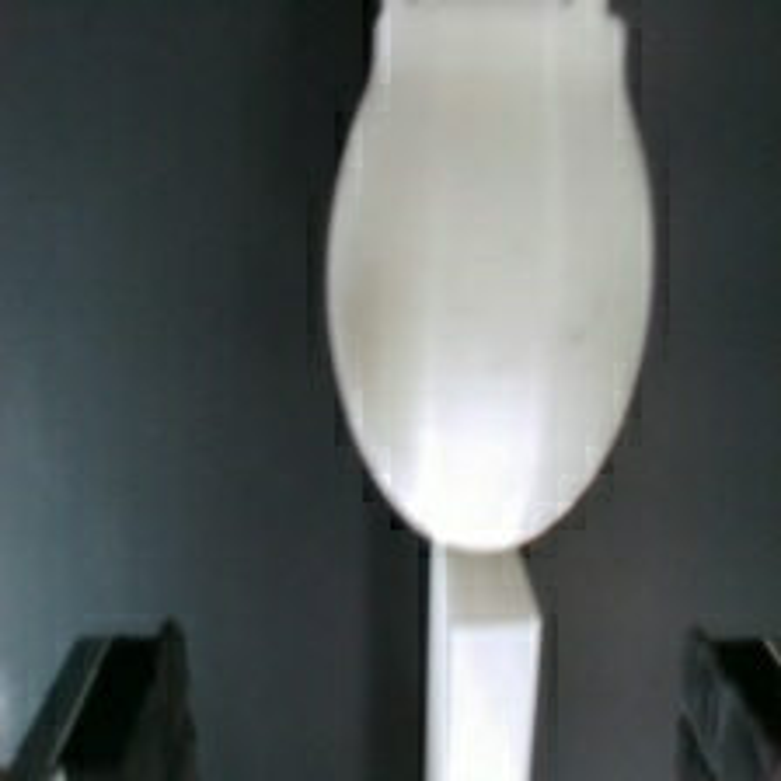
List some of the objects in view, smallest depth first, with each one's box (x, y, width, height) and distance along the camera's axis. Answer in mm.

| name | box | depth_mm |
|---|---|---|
| white toilet seat | [328, 0, 324, 551] | 86 |
| white rectangular block | [425, 547, 119, 234] | 127 |

